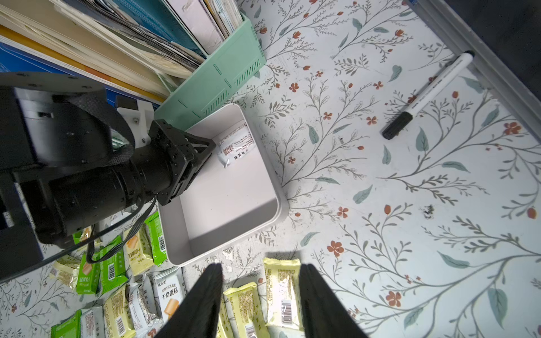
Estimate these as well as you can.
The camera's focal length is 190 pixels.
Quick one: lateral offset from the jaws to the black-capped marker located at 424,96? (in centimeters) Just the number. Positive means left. -21.6
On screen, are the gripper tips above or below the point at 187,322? above
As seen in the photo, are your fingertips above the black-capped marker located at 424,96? no
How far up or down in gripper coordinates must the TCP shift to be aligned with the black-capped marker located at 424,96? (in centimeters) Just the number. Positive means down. -5.2
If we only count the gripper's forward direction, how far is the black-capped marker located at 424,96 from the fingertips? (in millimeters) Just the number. 204
